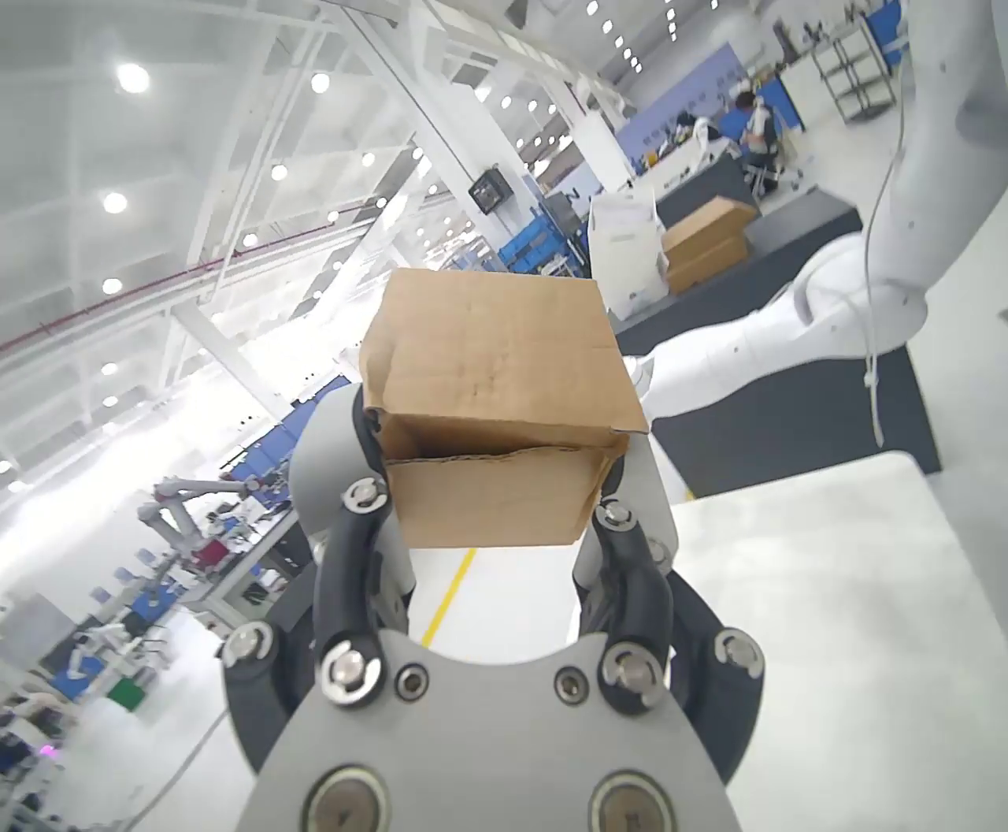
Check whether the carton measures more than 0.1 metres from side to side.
no

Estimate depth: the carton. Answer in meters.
approximately 0.10 metres

